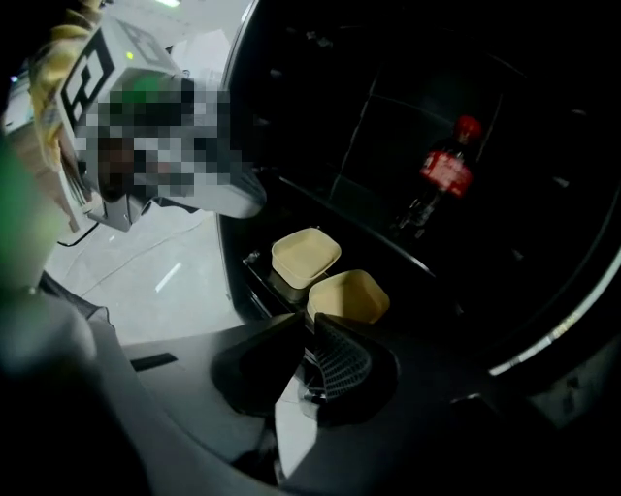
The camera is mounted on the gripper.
**Point (228, 317) vs point (330, 304): how much deeper into the scene is the first?**
141 mm

**Point (303, 258) vs point (332, 317): how much deeper into the scene is the first?**
207 mm

**Point (219, 320) vs point (248, 212): how much deeper into the scene is the first?**
266 mm

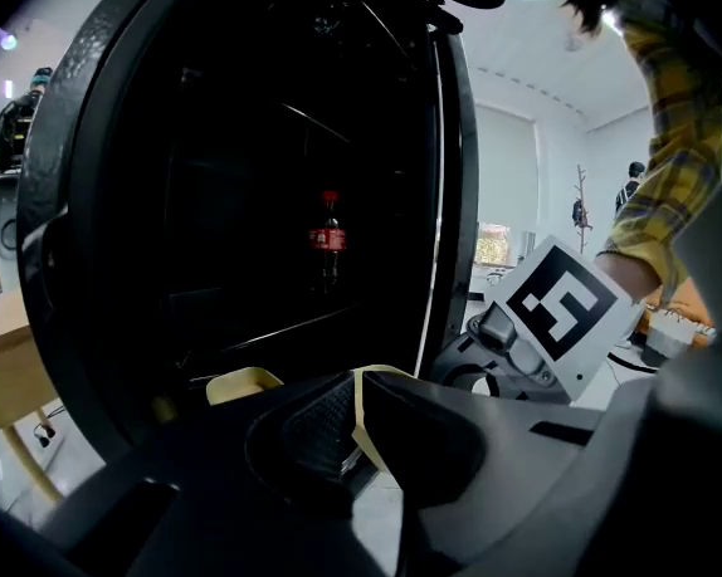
**Point (224, 382) vs point (530, 298): how much deeper into the scene is the first?**
138 mm

**Point (521, 234) vs point (460, 289): how much deeper into the scene is the first?**
1606 mm

